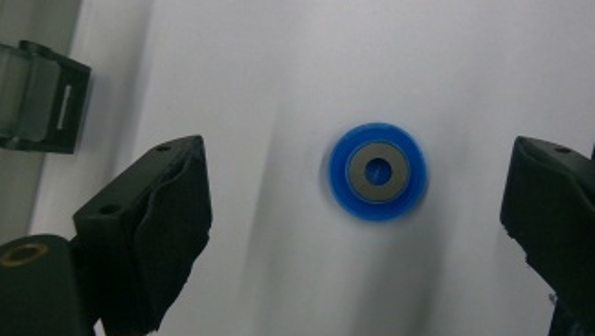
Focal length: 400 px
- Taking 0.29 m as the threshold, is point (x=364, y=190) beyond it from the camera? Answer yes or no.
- No.
